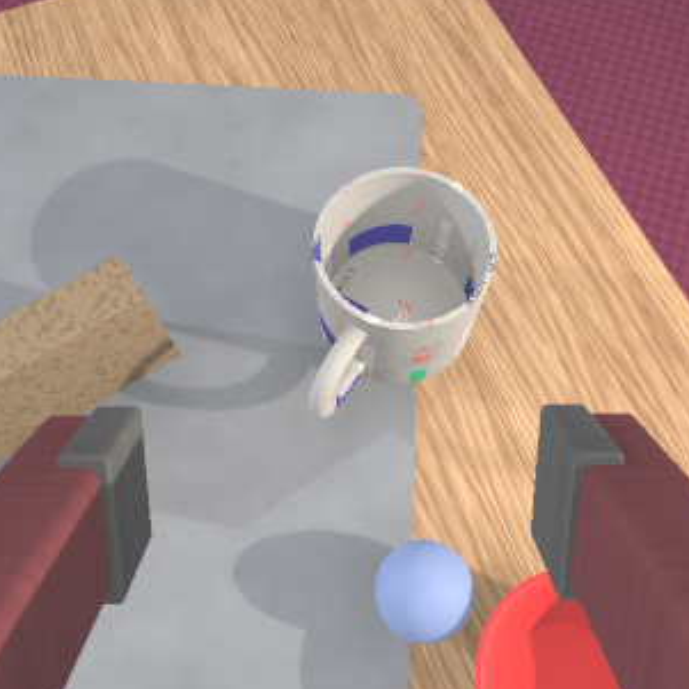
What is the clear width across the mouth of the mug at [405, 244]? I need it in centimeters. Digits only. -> 7.6
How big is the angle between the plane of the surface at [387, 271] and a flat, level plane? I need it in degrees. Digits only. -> 0
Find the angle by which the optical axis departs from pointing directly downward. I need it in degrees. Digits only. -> 21
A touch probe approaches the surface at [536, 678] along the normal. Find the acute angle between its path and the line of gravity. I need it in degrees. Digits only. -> 0
